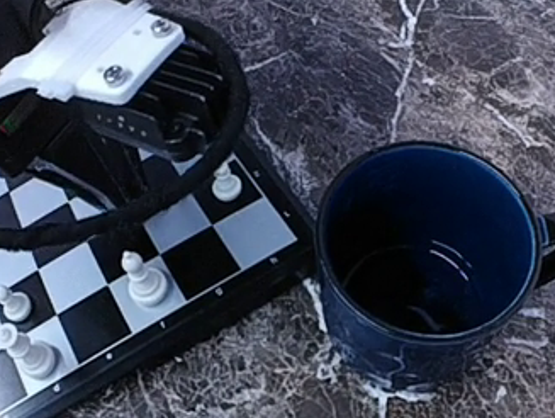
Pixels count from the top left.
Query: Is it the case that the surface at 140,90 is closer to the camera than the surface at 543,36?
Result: Yes
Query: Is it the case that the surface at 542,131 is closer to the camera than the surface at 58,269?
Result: No
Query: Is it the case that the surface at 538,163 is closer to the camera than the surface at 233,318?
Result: No
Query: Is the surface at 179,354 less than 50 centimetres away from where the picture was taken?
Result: Yes
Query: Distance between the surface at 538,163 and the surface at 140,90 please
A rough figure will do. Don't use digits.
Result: Twenty-five centimetres
